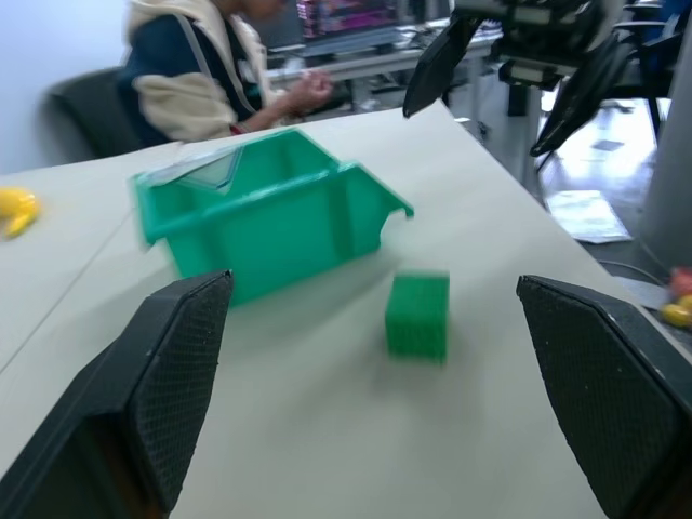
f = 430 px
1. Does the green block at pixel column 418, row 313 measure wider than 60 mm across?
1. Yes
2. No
2
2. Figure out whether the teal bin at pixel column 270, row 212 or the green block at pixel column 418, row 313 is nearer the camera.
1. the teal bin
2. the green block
2
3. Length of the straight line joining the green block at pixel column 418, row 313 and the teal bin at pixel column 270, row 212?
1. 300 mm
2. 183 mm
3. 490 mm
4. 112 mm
4
